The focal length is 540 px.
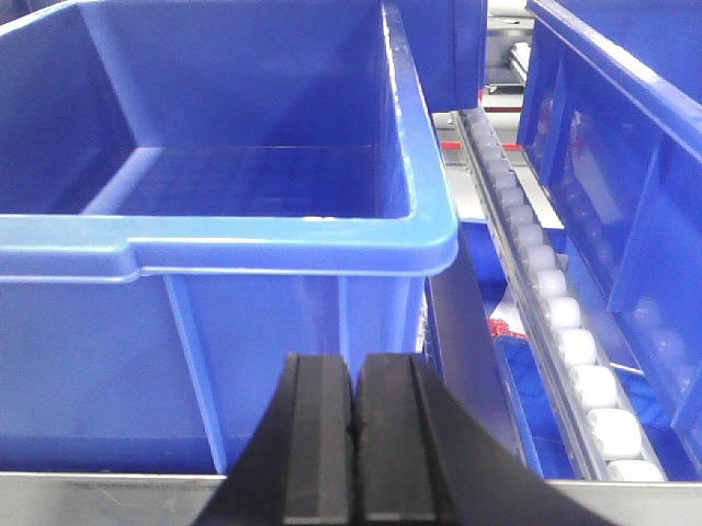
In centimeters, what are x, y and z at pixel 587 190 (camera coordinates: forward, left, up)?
(47.9, -20.8, 4.9)

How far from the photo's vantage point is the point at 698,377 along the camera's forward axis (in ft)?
1.000

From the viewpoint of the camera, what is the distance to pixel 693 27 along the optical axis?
58.4cm

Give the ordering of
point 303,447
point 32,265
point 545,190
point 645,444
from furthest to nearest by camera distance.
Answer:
point 545,190 > point 645,444 > point 32,265 > point 303,447

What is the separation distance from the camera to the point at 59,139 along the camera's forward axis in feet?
1.786

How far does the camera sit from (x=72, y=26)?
0.567 metres

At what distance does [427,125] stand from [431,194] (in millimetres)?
67

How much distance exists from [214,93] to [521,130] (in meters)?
0.370

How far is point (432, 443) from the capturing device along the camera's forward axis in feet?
0.267

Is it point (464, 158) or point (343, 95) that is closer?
point (343, 95)

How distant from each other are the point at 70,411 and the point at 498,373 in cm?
25.2

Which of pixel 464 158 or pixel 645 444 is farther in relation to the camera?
pixel 464 158

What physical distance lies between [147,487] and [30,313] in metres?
0.134

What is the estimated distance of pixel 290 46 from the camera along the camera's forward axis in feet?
1.961

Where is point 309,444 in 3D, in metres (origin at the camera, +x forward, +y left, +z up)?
(0.083, 0.006, -0.030)

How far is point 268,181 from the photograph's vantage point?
590 mm

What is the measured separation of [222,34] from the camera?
1.948 ft

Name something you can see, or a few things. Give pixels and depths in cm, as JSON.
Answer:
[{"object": "blue crate", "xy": [218, 237], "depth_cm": 19.9}]
